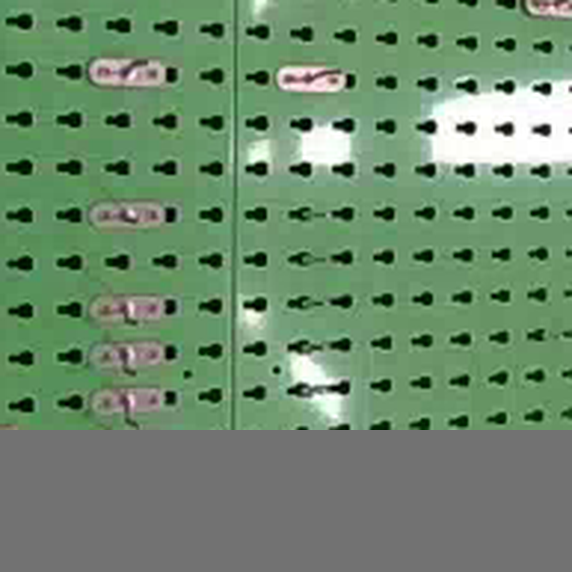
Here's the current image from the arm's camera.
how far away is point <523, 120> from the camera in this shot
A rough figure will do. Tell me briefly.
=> Approximately 34 inches.
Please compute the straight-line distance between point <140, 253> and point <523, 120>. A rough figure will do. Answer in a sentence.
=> It comes to 21 inches.
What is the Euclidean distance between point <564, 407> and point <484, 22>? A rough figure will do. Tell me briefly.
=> 21 inches
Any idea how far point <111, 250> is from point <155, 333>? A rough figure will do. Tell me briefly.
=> approx 4 inches
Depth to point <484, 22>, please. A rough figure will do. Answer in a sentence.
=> It's roughly 33 inches from the lens.
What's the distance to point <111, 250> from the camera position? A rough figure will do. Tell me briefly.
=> 29 inches.
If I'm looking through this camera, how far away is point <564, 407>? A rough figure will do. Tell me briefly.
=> Estimated at 36 inches.
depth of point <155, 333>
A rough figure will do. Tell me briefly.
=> Maybe 30 inches.
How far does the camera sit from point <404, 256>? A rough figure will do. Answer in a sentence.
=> Point <404, 256> sits about 33 inches away.
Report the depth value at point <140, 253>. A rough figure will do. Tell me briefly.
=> Around 30 inches.
